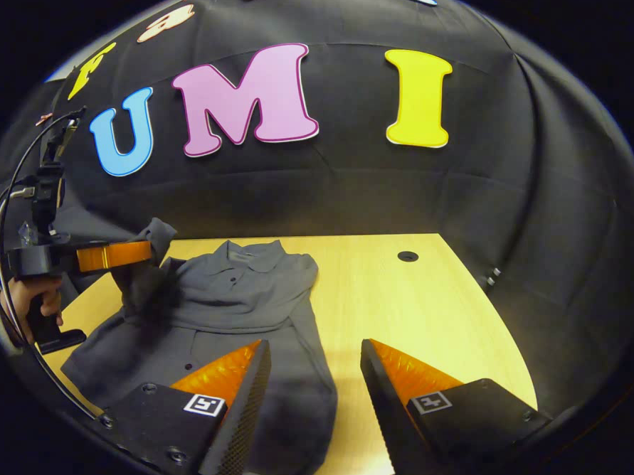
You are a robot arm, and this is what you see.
Question: Given the point at (183, 266) and the point at (310, 279), return the one farther from the camera.
Answer: The point at (183, 266)

Question: What's the depth of the point at (272, 288) in this frame?
Answer: 43.9 cm

Question: So how far is the point at (272, 288) from the point at (310, 279)?
Answer: 8.2 cm

Question: Tell me the distance from the camera to the point at (388, 160).
Answer: 52.0 cm

Question: Estimate the distance between the camera and the point at (400, 312).
Answer: 37.4 cm

Question: I'd like the distance from the camera to the point at (392, 153).
Answer: 50.7 cm

Question: What depth would a depth sensor at the camera report for the point at (175, 269)?
Answer: 53.1 cm

